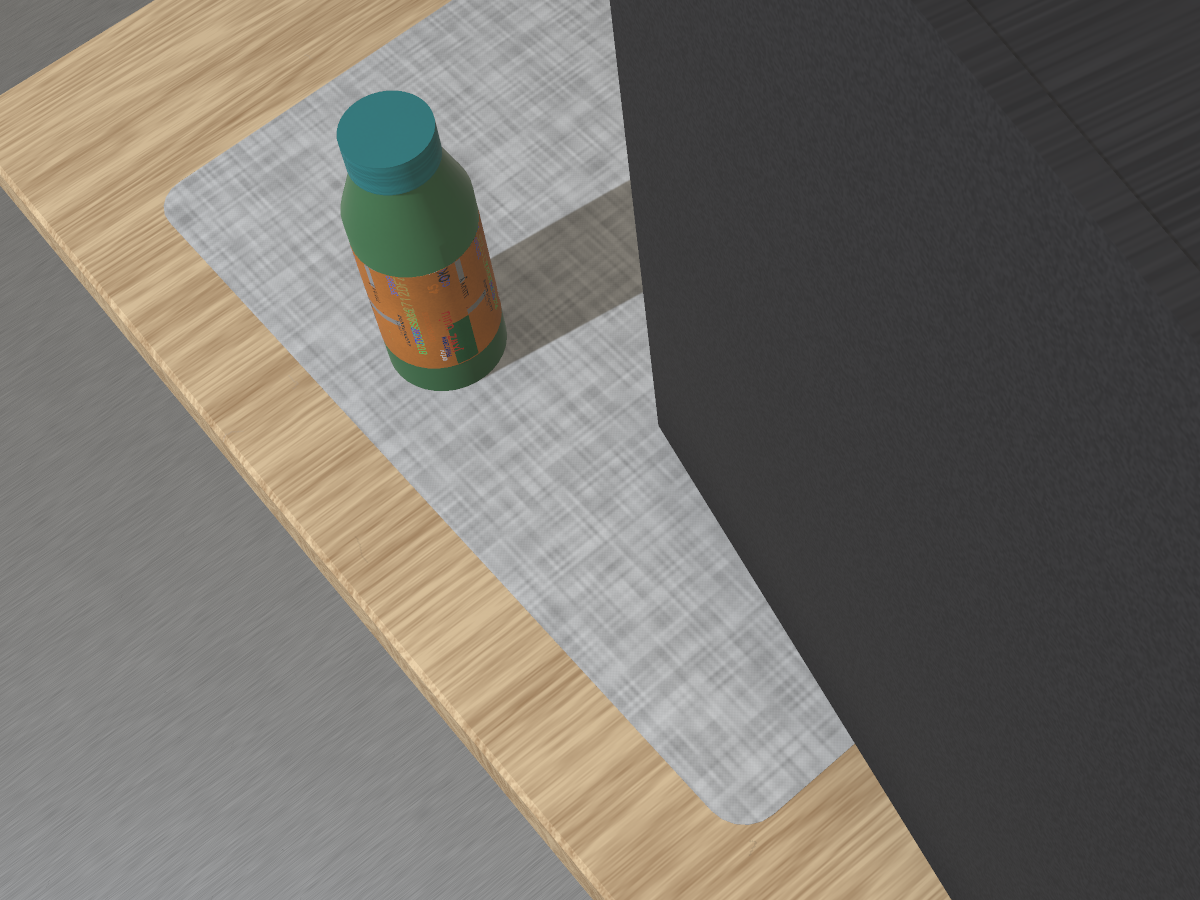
- How far is pixel (371, 558) from the bottle at (419, 244)? Answer in meters.
- Approx. 0.110 m
- Is pixel (1165, 151) or is pixel (655, 349) the farther one from the camera?
- Pixel (655, 349)
- Please tell me the depth of the bottle at (419, 244) as seen from the camera. Answer in meters.
- Approx. 0.553 m
- For this image, determine the depth of pixel (93, 712). Answer in meters.
- Approx. 1.578 m
